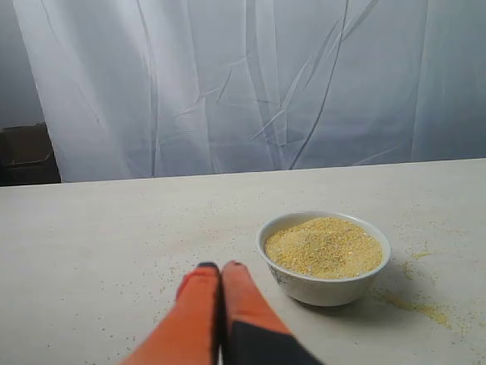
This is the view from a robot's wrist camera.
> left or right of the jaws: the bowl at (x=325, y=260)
right
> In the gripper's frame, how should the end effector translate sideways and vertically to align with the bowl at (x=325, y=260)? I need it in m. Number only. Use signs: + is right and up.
0.102, -0.138
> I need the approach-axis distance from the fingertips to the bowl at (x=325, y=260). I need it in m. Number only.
0.244
